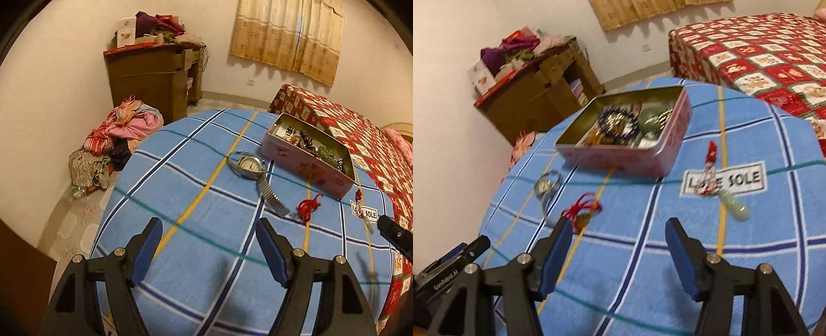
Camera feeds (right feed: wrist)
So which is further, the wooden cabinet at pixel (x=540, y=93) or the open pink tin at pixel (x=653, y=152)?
the wooden cabinet

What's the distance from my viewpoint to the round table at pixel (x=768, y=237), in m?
That's 0.121 meters.

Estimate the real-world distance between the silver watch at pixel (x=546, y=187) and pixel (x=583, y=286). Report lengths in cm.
Best guess: 18.3 centimeters.

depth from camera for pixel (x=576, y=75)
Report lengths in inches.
Looks like 68.7 inches.

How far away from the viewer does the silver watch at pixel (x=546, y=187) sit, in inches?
I'd estimate 12.0 inches.

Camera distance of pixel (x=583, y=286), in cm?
It's 17.0 centimeters away.

